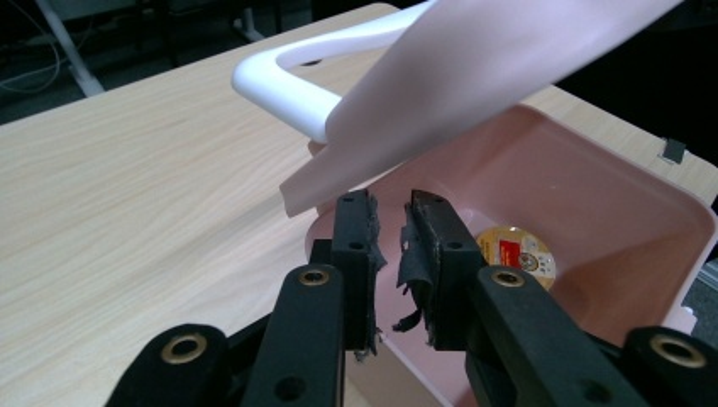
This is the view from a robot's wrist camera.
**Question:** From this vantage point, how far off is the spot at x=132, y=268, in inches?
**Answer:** 12.4 in

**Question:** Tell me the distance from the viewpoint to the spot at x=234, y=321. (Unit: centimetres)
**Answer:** 29.1 cm

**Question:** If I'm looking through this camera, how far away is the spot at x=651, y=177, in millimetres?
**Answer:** 243 mm

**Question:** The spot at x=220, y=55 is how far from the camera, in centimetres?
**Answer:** 54.4 cm

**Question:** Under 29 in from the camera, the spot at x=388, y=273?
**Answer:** yes

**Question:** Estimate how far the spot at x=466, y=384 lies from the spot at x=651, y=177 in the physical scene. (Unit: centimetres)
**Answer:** 19.2 cm

